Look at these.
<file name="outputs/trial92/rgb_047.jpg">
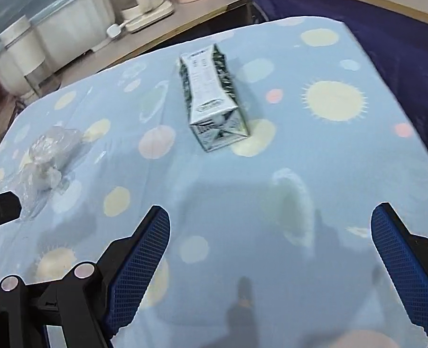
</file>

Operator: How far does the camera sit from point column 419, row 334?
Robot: Approximately 5 inches.
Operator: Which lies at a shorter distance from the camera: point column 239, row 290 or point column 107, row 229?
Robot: Point column 239, row 290.
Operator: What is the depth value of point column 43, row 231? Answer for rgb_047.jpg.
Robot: Approximately 12 inches.
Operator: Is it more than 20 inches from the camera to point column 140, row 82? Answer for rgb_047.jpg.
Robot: No.
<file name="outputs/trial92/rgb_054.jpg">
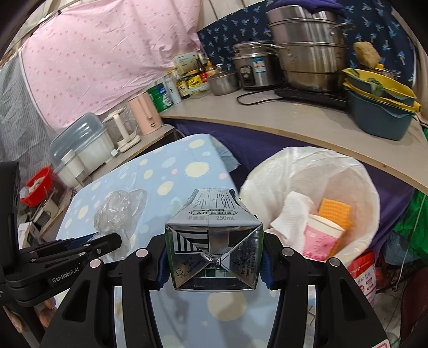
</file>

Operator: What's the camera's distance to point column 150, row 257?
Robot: Approximately 3 inches.
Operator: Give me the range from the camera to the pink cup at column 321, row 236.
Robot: Approximately 9 inches.
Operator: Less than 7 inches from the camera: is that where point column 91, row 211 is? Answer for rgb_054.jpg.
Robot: No.
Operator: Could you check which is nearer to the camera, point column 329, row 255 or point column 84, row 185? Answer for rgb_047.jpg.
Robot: Point column 329, row 255.
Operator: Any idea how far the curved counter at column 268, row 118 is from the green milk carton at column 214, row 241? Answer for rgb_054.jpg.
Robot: Approximately 18 inches.
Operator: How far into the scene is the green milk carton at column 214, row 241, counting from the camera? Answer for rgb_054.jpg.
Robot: Approximately 3 inches.
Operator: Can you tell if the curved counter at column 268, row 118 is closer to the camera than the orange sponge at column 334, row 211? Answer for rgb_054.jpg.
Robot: No.
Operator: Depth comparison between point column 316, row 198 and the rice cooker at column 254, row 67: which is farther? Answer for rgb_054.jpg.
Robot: The rice cooker at column 254, row 67.
